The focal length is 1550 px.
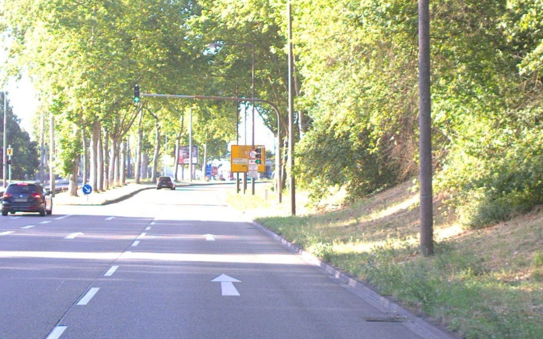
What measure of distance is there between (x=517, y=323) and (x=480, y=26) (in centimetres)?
1768

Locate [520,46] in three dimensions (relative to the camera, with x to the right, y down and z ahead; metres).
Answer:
(4.90, -2.42, 30.79)

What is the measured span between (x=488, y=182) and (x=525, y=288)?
8.99 m

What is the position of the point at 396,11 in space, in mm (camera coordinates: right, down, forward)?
(2420, -3020, 30053)

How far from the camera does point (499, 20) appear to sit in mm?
29585

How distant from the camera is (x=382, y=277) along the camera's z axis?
22.8 m

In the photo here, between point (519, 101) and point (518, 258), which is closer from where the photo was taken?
point (518, 258)

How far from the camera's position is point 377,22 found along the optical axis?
3010cm

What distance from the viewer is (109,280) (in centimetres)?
2408

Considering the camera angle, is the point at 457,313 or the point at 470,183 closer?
the point at 457,313

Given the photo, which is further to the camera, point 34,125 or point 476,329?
point 34,125

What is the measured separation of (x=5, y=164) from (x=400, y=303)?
56.9 meters

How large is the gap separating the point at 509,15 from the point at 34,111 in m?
47.7

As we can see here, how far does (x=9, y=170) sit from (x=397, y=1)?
47.2 metres

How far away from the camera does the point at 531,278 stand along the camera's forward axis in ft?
69.5

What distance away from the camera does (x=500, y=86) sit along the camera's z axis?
3078cm

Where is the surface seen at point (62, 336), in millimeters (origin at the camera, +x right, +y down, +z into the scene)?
(-2090, 1658, 15357)

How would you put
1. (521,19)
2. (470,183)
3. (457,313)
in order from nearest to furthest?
(457,313)
(521,19)
(470,183)

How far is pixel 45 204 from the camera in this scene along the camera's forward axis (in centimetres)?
6377

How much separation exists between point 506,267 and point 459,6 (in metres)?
8.83

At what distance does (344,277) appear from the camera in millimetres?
25472

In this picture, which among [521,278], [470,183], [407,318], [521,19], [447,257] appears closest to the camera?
[407,318]

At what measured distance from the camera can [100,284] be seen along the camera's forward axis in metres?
22.9
